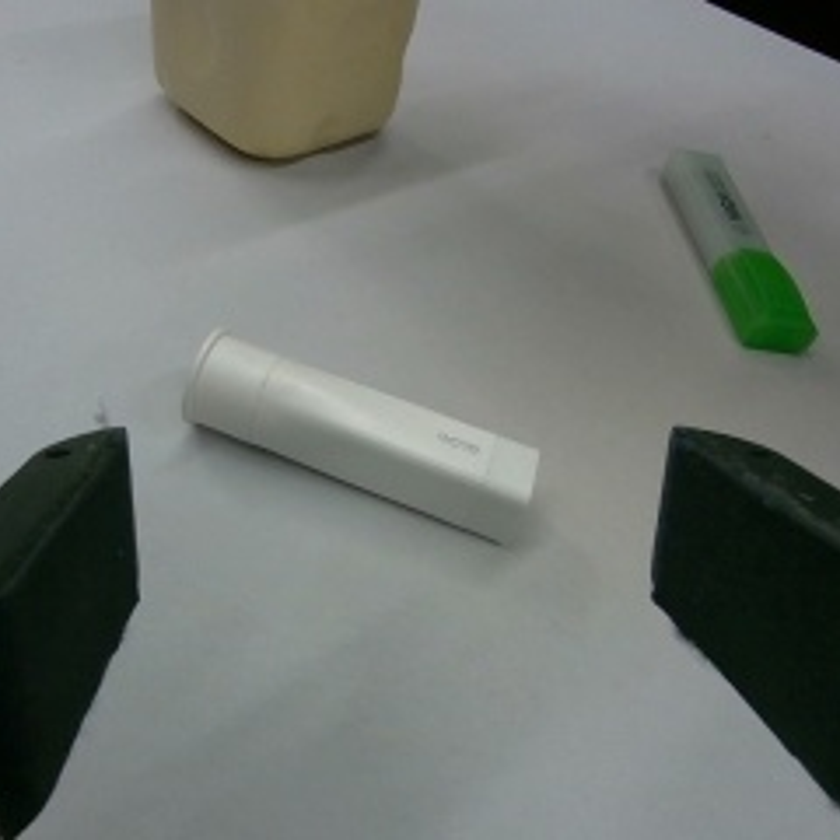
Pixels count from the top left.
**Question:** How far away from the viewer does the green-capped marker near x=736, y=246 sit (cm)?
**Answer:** In this image, the depth of the green-capped marker near x=736, y=246 is roughly 28.4 centimetres.

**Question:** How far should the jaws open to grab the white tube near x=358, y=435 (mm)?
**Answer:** The estimated width of the white tube near x=358, y=435 is 24 millimetres.

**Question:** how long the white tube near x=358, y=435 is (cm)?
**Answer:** Measured end to end, the white tube near x=358, y=435 is approximately 8.8 centimetres.

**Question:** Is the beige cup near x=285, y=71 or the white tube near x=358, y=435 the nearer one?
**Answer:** For the beige cup near x=285, y=71 versus the white tube near x=358, y=435, closer to the camera is the white tube.

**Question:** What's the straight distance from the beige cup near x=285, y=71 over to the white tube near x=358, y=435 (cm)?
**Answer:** The beige cup near x=285, y=71 and the white tube near x=358, y=435 sit about 15.3 centimetres from each other.

